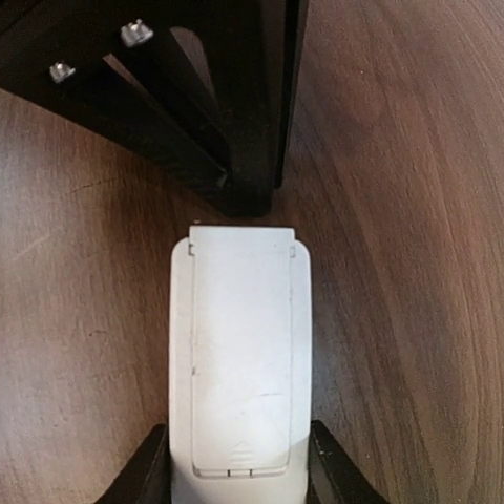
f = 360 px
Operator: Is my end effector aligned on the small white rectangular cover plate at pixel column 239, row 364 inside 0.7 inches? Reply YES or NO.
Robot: NO
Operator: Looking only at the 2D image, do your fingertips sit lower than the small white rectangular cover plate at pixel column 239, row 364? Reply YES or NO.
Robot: YES
